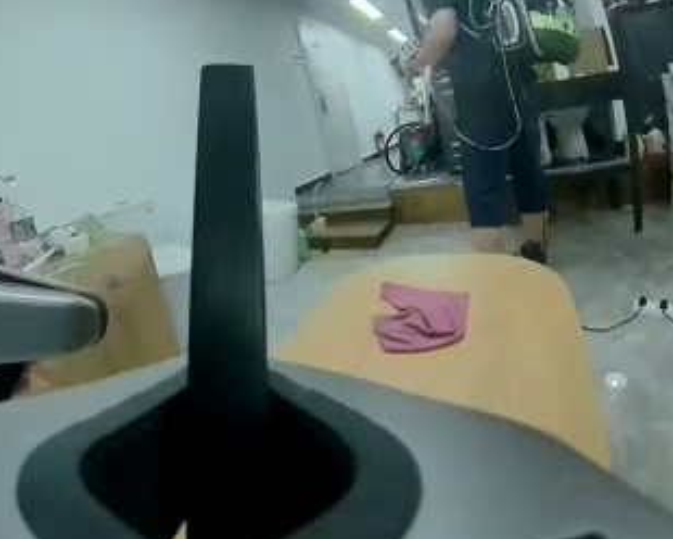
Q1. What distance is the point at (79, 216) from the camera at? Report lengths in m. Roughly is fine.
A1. 1.3 m

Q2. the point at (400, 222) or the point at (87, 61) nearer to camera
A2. the point at (87, 61)

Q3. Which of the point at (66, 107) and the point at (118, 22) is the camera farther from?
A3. the point at (118, 22)

